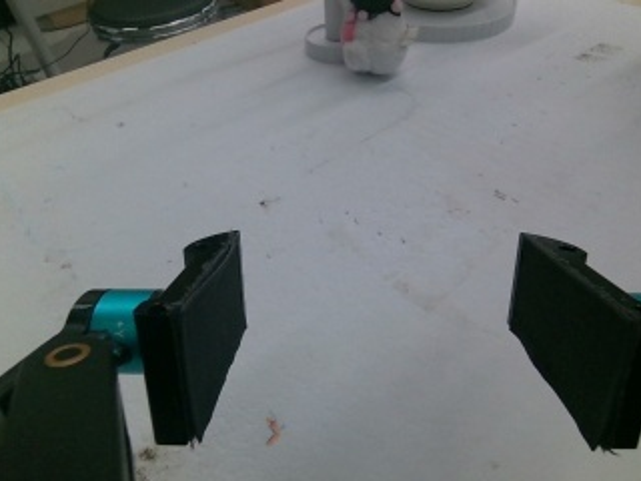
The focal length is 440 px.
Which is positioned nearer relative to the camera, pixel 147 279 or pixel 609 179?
pixel 147 279

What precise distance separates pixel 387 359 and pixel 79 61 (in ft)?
6.771

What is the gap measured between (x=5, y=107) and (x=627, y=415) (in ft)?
1.536

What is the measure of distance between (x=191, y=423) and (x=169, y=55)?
1.398 feet

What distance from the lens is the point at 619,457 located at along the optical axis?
0.161 metres

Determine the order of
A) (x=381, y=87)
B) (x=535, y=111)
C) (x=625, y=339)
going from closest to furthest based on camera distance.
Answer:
1. (x=625, y=339)
2. (x=535, y=111)
3. (x=381, y=87)

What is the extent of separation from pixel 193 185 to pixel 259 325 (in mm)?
120

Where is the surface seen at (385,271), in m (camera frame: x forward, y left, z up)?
(0.229, -0.034, -0.016)

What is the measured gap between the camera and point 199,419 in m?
0.077

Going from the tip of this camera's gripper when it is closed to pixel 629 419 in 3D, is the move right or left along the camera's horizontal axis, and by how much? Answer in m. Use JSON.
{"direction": "right", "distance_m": 0.037}

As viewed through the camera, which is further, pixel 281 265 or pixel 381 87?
pixel 381 87

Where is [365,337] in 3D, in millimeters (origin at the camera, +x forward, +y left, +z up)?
(203, -21, -45)

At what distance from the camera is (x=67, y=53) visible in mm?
1861

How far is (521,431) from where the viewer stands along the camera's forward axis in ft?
0.557

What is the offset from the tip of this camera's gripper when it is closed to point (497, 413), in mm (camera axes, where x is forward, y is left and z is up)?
(62, -59, -64)

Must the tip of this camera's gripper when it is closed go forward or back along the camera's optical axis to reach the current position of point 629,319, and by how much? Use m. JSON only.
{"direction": "back", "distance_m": 0.046}

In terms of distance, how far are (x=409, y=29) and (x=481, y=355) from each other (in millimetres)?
269

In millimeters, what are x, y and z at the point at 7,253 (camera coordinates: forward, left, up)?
(253, 178, -7)

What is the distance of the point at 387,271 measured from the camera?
0.750 ft

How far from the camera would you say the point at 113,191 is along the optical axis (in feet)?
0.939

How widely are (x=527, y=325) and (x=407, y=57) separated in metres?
0.356

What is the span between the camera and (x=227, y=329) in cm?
9.1

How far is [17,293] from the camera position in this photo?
232mm

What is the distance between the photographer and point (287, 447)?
0.171 metres

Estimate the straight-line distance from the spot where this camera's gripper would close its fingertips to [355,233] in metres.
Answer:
0.136

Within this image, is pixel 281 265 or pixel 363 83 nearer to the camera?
pixel 281 265

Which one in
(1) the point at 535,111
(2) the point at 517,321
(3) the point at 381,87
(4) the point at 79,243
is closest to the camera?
(2) the point at 517,321
